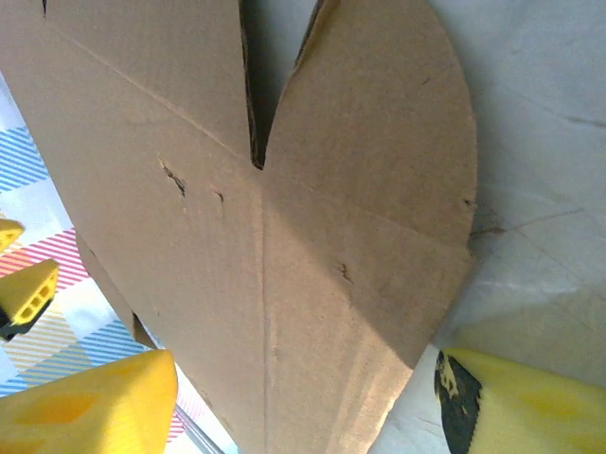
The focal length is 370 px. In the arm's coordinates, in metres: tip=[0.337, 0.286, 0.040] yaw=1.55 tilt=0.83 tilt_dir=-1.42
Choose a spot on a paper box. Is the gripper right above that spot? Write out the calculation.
Paper box: pixel (284, 189)
Where the gripper would land: (357, 325)
Error right in the picture ≈ -0.027 m
Error up in the picture ≈ 0.034 m
Picture right, in the arm's axes = (cos(yaw), sin(yaw)) = (cos(1.55), sin(1.55)) = (0.021, 1.000)
Picture up, in the arm's axes = (-sin(yaw), cos(yaw)) = (-1.000, 0.021)
Move = error right · picture right + error up · picture up = -0.027 · (0.021, 1.000) + 0.034 · (-1.000, 0.021) = (-0.035, -0.026) m
New position = tip + move = (0.337, 0.286) + (-0.035, -0.026) = (0.302, 0.260) m
Length of the move = √((-0.035)² + (-0.026)²) = 0.044 m
Lined up (within 0.02 m)? 0.044 ≥ 0.02, so no
